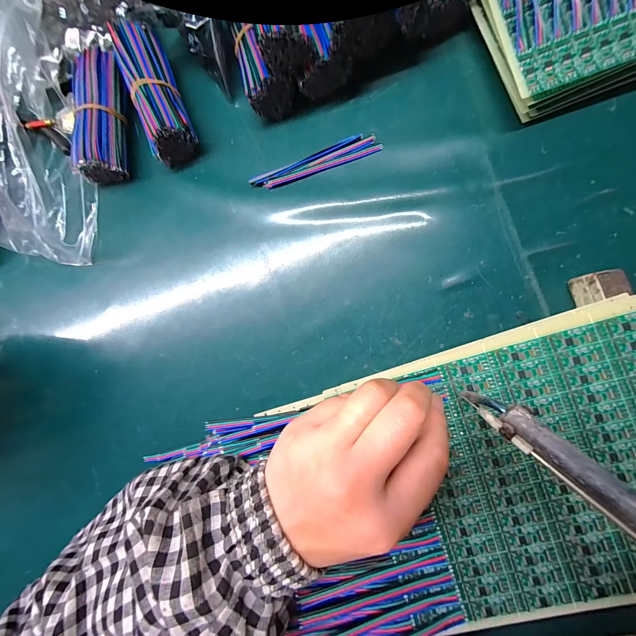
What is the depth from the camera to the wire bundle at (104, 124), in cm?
26.1
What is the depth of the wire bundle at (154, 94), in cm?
25.2
